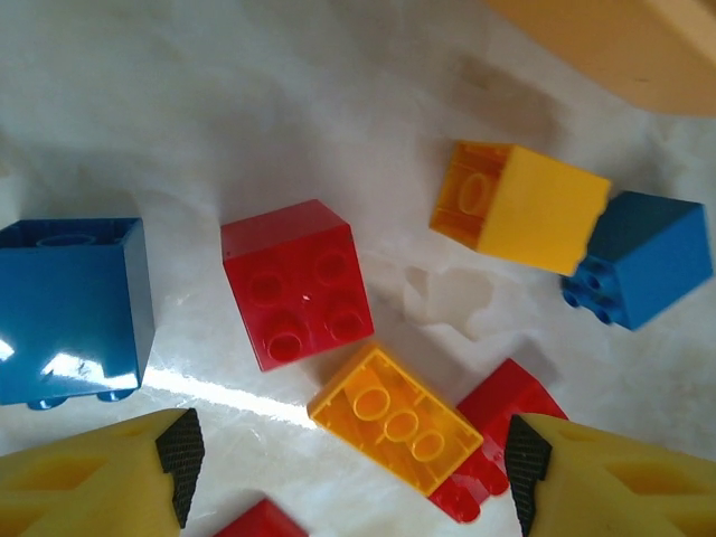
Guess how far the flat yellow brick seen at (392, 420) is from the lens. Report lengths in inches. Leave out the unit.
6.1
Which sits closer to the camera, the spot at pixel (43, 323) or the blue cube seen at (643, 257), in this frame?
spot at pixel (43, 323)
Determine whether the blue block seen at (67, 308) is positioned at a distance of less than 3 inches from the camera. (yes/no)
no
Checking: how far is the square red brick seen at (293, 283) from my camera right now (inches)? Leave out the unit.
4.2
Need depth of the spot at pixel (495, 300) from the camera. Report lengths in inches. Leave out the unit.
6.9
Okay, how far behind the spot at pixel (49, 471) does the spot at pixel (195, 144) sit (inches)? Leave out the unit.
2.2
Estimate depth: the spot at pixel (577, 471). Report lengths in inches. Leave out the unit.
2.6
